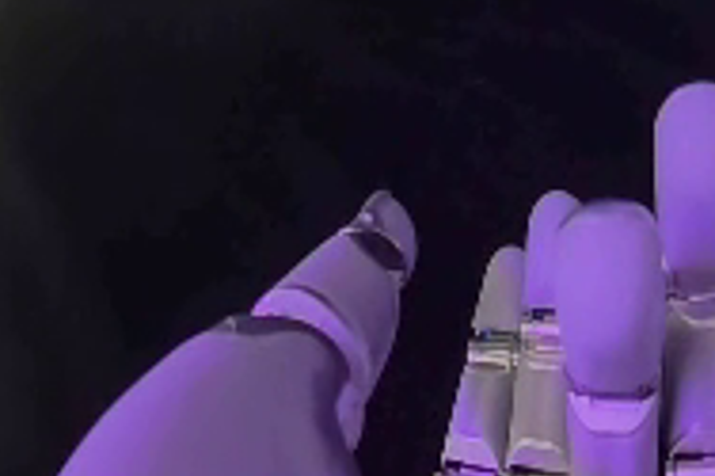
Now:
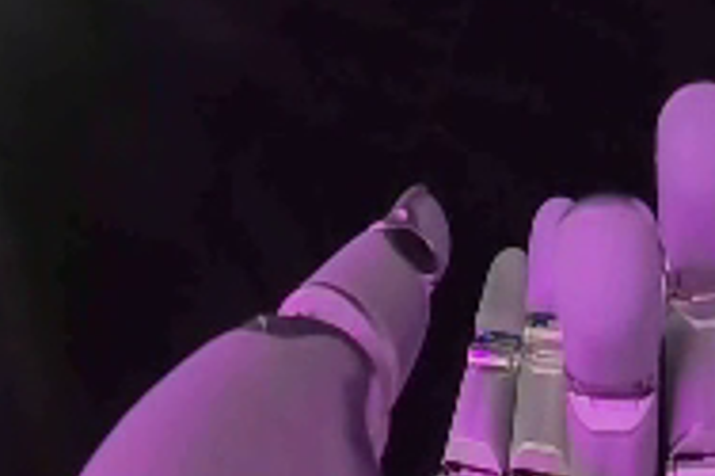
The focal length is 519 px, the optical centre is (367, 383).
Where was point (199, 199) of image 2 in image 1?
[241, 161]
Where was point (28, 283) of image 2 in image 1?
[68, 256]
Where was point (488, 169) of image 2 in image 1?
[533, 118]
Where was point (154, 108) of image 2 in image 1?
[190, 74]
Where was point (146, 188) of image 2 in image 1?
[186, 153]
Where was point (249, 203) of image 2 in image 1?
[291, 162]
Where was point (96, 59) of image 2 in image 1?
[128, 30]
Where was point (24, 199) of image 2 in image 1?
[61, 174]
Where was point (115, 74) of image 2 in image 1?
[149, 44]
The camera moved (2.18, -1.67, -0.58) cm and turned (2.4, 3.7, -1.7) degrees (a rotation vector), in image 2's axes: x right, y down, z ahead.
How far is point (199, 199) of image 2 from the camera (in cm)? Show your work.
In image 1: (241, 161)
Lens distortion: too large to triangulate
Estimated depth ≈ 66.2 cm
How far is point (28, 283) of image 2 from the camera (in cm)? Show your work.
In image 1: (68, 256)
Lens distortion: too large to triangulate
Estimated depth ≈ 67.7 cm
